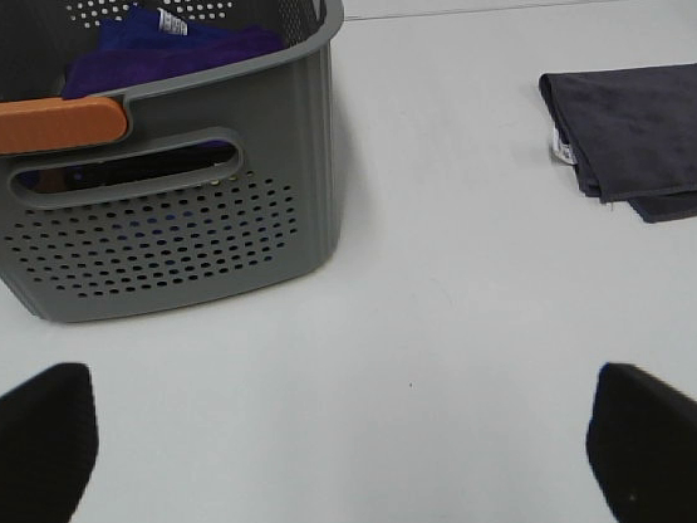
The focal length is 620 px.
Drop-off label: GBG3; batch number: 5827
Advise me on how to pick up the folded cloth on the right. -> Pinch it gently through all its layers so that it stays folded as you lift it.
Estimate the camera's range to the spot at pixel <564, 517>. Answer in cm. Answer in JSON. -> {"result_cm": 32.6}
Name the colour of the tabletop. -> The tabletop is white.
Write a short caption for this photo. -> Sorting laundry on a white table
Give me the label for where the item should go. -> GBG3
Going by depth from the camera, is the spot at pixel <406, 99> the nearer one relative to the orange handle at <34, 127>? Answer in JSON. -> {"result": false}
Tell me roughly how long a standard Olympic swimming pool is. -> A standard Olympic swimming pool is 50 metres long.
